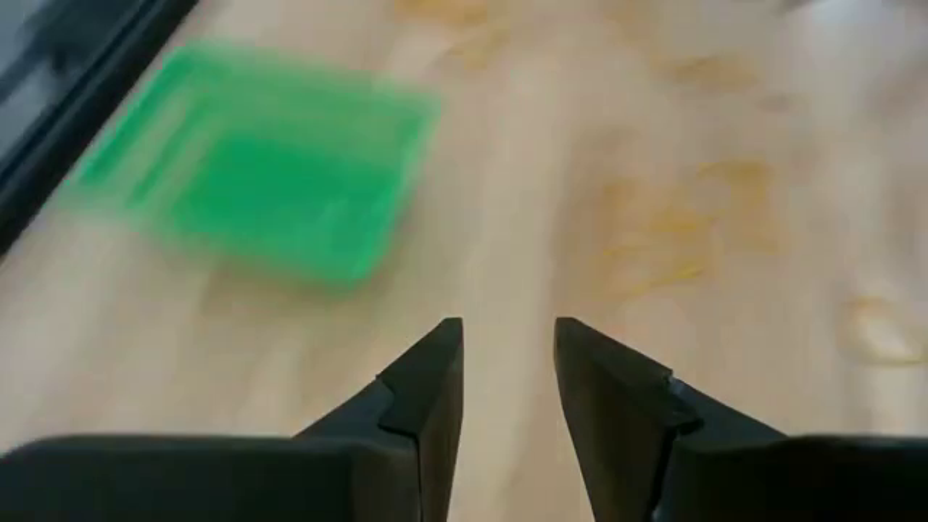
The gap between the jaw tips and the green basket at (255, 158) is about 10.0 in.
